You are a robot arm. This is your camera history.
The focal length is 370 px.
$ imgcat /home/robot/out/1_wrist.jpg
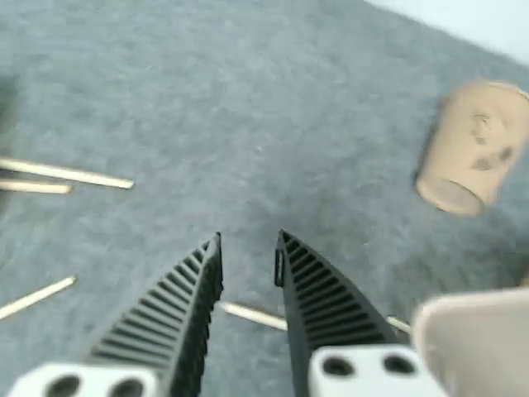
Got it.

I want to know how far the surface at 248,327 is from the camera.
Maybe 24.2 cm.
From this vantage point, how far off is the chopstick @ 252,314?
Around 24.4 cm.
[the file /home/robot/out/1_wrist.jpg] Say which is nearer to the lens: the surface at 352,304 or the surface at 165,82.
I'd say the surface at 352,304.
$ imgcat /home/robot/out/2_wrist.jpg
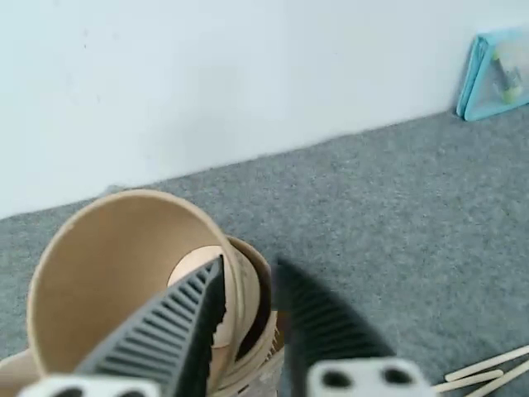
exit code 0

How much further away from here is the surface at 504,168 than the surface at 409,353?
Depth difference is 8.9 cm.
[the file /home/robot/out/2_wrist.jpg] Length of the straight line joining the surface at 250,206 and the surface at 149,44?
Roughly 17.0 cm.
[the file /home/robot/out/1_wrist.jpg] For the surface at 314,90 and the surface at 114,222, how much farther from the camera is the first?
It's 4.5 cm farther away.
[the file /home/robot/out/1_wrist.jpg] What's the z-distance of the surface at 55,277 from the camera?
That's 22.9 cm.
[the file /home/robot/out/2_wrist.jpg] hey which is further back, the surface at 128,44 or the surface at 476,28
The surface at 476,28 is further.
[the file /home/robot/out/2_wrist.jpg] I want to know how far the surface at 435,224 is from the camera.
36.0 cm, roughly.
